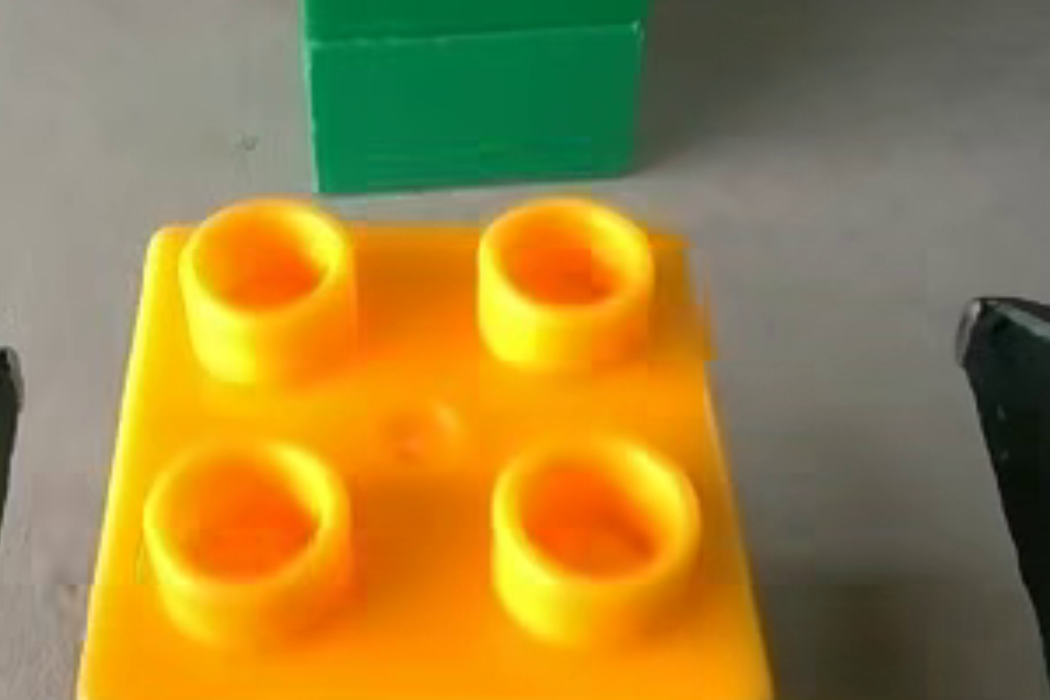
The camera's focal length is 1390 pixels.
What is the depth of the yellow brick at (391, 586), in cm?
7.3
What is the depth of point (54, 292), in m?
0.13
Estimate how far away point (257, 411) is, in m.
0.08
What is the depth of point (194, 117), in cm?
15.0
